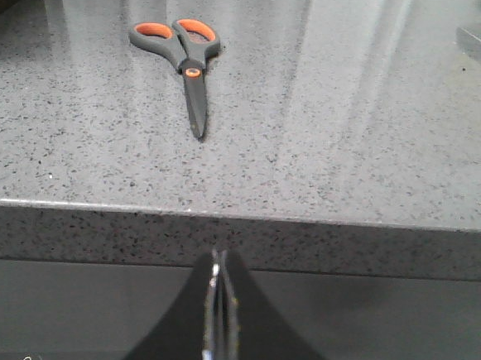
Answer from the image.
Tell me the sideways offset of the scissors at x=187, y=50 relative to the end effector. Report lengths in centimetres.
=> 2.3 left
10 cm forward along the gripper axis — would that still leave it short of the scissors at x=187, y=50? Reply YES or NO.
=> YES
